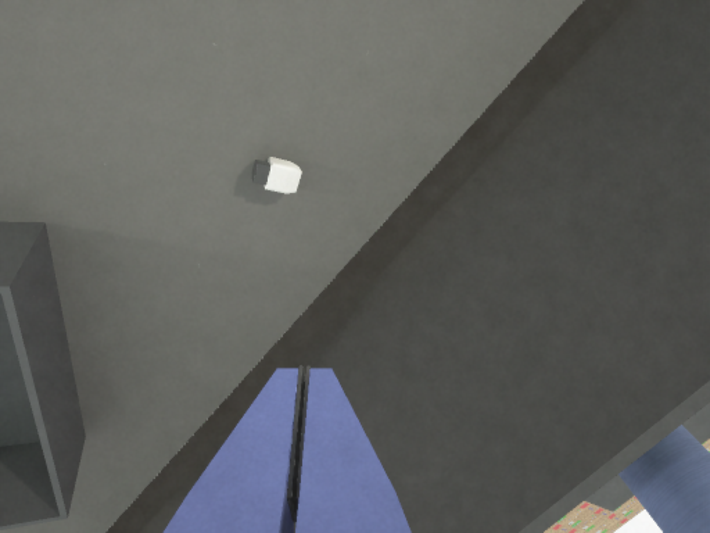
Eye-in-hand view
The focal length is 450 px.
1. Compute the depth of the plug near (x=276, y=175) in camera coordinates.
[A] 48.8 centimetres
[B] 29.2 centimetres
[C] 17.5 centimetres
[B]
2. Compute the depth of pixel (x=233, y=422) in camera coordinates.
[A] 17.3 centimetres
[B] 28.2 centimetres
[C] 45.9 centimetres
[C]
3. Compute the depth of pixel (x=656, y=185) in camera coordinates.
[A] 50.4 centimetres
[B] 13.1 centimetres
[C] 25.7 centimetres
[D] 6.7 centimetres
[C]
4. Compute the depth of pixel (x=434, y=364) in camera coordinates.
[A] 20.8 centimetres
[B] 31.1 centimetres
[B]
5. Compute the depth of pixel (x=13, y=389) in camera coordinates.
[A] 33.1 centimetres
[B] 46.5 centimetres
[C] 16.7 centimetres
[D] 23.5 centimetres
[A]
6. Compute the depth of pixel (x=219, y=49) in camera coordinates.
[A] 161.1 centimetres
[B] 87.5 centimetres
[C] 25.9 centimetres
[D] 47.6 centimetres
[C]
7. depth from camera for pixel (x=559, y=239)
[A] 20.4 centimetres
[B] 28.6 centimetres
[B]
